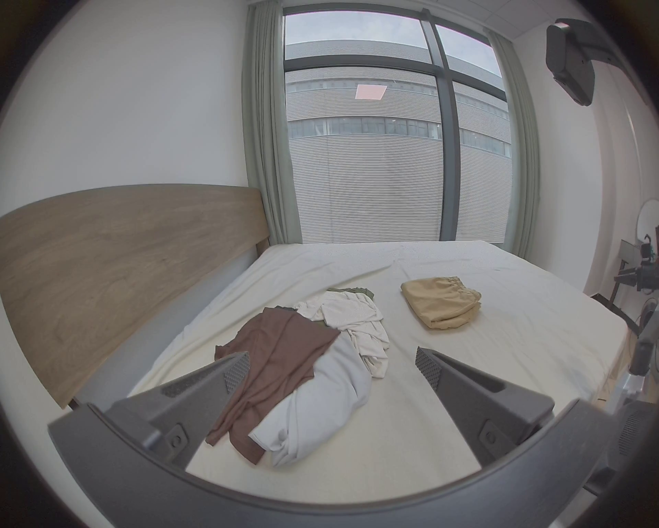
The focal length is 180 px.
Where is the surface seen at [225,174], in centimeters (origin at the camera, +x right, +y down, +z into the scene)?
(-63.8, -55.6, 91.5)

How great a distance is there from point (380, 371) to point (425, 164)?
1626mm

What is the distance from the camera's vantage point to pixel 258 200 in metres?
1.207

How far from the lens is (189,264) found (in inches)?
22.03

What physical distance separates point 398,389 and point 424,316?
24.4 centimetres

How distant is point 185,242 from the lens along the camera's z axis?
1.801 feet

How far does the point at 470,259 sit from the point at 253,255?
4.827 ft

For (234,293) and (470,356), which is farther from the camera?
(234,293)

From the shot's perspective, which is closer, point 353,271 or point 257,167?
point 353,271

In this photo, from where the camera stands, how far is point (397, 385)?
0.325 m

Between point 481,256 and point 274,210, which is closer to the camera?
point 481,256

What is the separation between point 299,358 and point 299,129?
5.211 ft

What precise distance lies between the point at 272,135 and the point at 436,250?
1.434 m

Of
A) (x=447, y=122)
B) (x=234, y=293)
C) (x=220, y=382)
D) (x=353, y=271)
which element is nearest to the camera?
(x=220, y=382)

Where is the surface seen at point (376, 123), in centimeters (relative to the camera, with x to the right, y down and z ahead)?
(38.5, -116.8, 119.5)

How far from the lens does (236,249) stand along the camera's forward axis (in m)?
0.895

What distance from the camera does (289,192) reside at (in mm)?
1254

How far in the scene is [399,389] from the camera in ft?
1.028

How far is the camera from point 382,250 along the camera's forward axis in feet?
3.809

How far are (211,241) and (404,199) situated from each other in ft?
4.754

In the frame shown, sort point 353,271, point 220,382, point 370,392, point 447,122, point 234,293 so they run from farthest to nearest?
point 447,122
point 353,271
point 234,293
point 370,392
point 220,382

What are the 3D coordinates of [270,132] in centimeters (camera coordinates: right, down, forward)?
(-42.4, -95.9, 106.0)

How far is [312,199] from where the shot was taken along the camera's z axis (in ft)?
4.663
